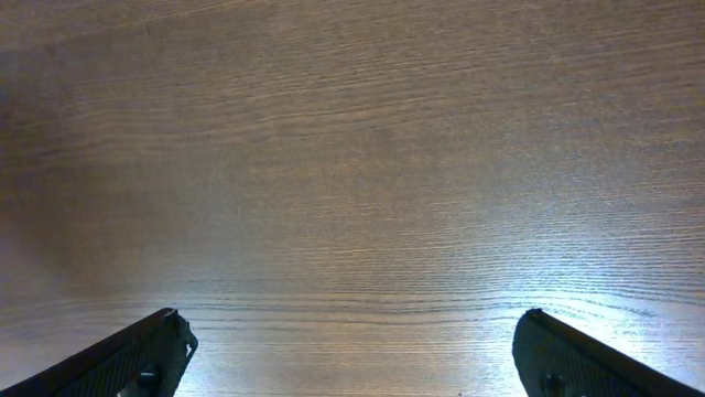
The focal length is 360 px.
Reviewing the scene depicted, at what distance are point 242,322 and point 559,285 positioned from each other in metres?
0.273

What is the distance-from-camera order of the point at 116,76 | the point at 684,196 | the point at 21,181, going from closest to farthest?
the point at 684,196 < the point at 116,76 < the point at 21,181

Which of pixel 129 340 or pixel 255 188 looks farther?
pixel 255 188

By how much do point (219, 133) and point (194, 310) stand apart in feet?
0.548

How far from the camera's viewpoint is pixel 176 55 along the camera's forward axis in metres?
0.293

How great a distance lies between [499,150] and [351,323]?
0.189 meters

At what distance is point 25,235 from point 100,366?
1.291 feet

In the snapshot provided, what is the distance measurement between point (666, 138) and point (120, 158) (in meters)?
0.437

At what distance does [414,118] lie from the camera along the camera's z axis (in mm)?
275

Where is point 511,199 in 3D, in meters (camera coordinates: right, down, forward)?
(0.125, 0.001, 0.275)

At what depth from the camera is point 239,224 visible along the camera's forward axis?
312 mm

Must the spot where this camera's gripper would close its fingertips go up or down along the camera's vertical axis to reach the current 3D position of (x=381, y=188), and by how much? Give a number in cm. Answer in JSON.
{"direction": "up", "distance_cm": 4.2}

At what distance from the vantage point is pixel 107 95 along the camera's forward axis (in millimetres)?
309

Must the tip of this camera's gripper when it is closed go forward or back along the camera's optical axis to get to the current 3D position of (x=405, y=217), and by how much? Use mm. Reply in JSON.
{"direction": "forward", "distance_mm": 195}

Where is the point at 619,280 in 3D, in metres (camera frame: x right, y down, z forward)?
(0.210, 0.065, 0.274)

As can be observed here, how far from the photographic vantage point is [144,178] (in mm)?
318

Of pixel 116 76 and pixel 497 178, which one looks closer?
pixel 497 178

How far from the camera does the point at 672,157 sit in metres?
0.254

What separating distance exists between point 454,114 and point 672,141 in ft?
0.504

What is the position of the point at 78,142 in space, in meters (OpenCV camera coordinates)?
(-0.246, -0.049, 0.321)

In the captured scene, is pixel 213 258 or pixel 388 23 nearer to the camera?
pixel 388 23

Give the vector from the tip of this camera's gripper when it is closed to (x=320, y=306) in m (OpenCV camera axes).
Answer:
(-0.026, 0.061, 0.220)

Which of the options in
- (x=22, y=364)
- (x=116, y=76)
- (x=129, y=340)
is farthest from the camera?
(x=22, y=364)

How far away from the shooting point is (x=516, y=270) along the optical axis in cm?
28.4

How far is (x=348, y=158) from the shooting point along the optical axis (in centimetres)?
28.8

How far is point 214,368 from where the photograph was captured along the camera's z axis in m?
0.343

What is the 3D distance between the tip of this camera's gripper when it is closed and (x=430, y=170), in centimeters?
20.4
